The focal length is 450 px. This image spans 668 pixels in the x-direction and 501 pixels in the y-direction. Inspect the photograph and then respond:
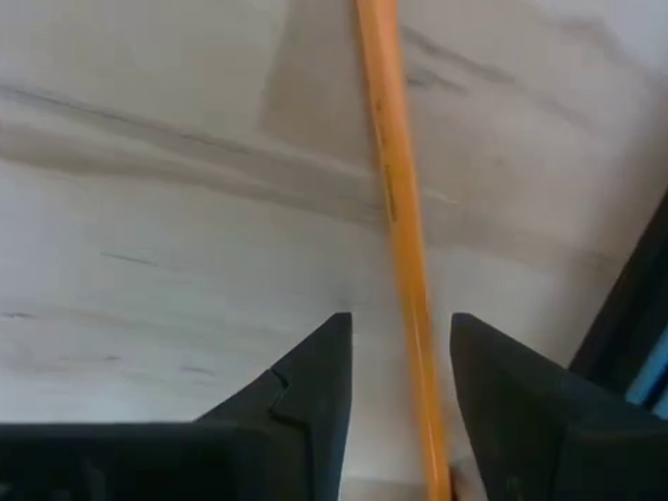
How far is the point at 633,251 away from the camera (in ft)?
0.43

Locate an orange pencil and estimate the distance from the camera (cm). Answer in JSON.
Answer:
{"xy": [394, 209], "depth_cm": 11.1}

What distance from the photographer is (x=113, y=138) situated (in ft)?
0.31

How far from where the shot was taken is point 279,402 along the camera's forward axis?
0.06 metres

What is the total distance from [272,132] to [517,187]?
6.4cm

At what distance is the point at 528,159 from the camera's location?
0.373 feet

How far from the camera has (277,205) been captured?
106mm

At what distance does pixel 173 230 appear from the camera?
10.4 centimetres

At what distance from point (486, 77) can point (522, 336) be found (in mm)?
76

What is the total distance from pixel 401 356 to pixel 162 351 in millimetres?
64

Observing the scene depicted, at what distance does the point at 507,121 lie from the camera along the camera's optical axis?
0.358 feet

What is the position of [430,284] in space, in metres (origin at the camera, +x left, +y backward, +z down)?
(-0.026, -0.121, 0.009)

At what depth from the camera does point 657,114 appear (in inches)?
4.57

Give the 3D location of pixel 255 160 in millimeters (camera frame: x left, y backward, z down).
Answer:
(17, -102, -20)

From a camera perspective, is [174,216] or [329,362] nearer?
[329,362]

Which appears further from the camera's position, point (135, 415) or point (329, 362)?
point (135, 415)

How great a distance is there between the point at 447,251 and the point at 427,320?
20 millimetres
